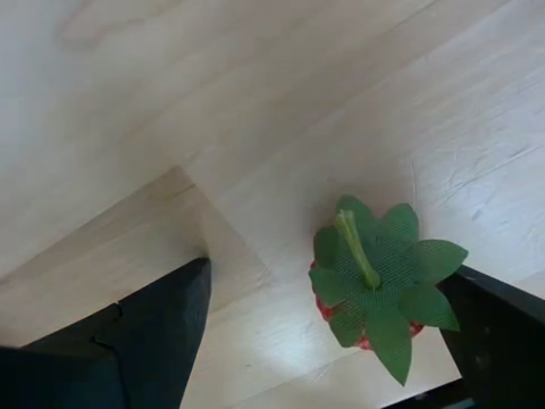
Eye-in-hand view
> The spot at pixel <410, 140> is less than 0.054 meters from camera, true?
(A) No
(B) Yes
(A) No
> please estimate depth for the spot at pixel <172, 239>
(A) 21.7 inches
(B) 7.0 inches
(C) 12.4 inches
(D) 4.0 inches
(D) 4.0 inches
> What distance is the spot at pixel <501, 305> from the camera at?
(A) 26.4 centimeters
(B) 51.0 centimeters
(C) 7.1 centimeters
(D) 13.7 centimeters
(C) 7.1 centimeters
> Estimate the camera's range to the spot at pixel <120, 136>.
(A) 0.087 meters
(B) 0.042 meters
(A) 0.087 meters
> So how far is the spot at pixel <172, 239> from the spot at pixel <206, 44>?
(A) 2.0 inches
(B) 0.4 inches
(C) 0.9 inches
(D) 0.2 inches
(A) 2.0 inches
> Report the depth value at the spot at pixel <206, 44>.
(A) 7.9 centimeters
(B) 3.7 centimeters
(A) 7.9 centimeters
